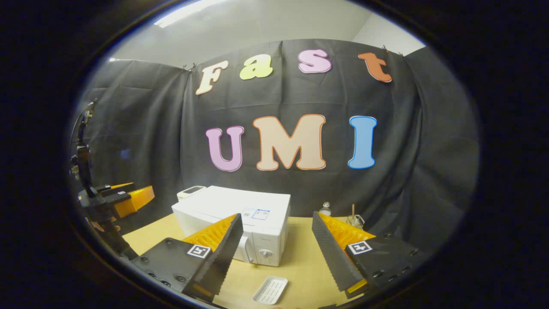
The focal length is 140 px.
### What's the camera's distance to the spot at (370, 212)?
approx. 61.5 cm

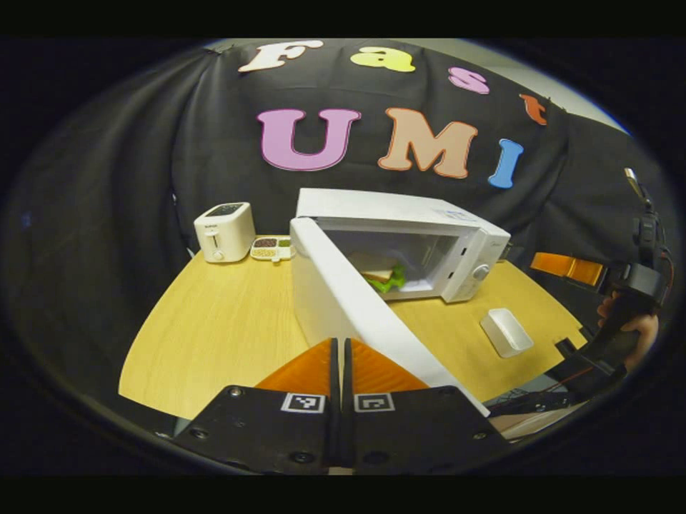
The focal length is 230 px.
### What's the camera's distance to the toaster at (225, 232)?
approx. 53.3 cm

